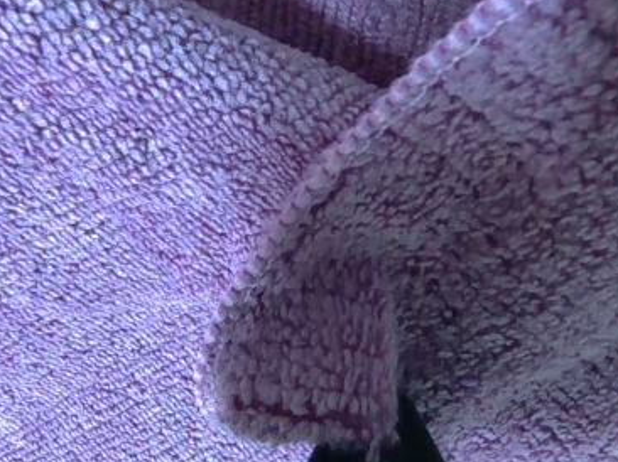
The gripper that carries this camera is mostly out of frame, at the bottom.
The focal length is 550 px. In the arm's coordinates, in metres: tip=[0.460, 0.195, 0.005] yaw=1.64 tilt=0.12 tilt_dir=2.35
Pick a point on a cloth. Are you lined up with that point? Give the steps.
Cloth: pixel (321, 343)
Going straight down, the gripper lands at: (359, 393)
Gap right in the picture ~ -0.008 m
Gap up in the picture ~ 0.021 m
Picture right, in the arm's axes = (cos(yaw), sin(yaw)) = (cos(1.64), sin(1.64)) = (-0.069, 0.998)
Picture up, in the arm's axes = (-sin(yaw), cos(yaw)) = (-0.998, -0.069)
Move = gap right * picture right + gap up * picture up = -0.008 * (-0.069, 0.998) + 0.021 * (-0.998, -0.069) = (-0.020, -0.009) m
New position = tip + move = (0.460, 0.195) + (-0.020, -0.009) = (0.440, 0.186) m
Distance to move = sqrt((-0.020)**2 + (-0.009)**2) = 0.022 m
Lined up (within 0.02 m)? 0.022 >= 0.02, so no
